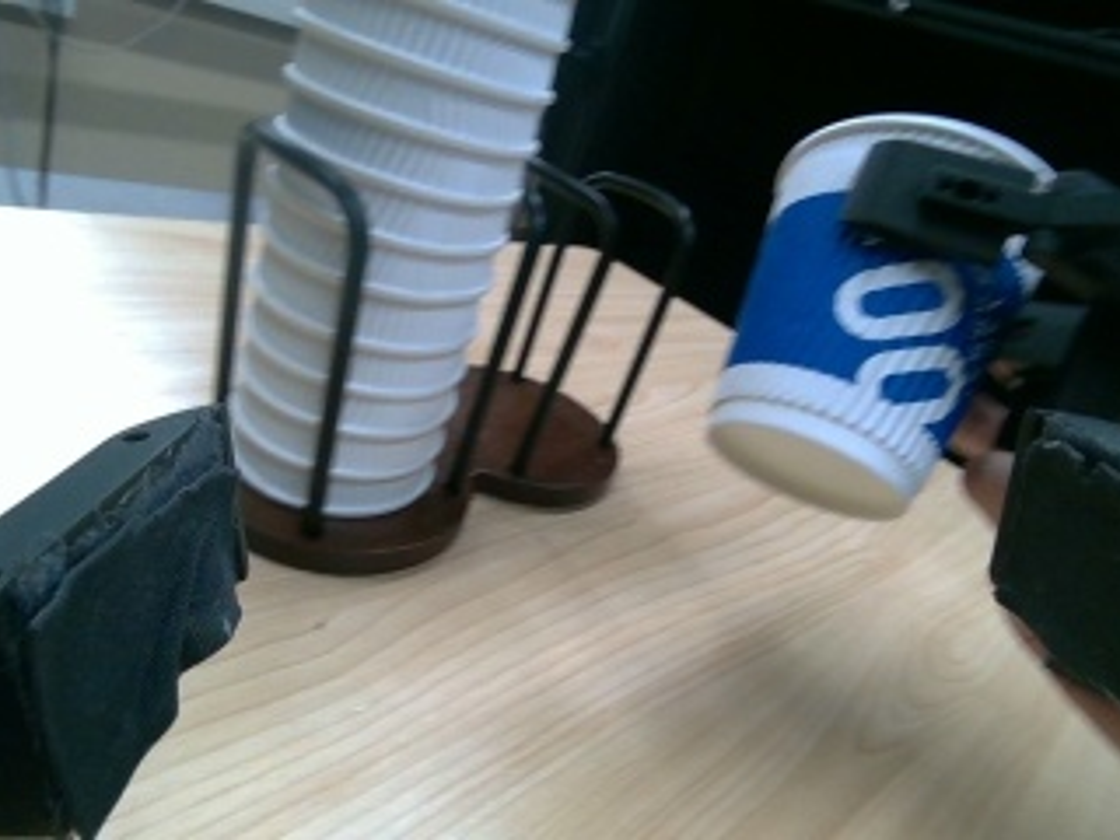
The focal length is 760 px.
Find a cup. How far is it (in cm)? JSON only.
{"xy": [869, 323], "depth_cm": 18.7}
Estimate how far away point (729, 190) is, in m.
1.443
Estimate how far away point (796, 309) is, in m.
0.196
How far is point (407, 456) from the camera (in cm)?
26.6
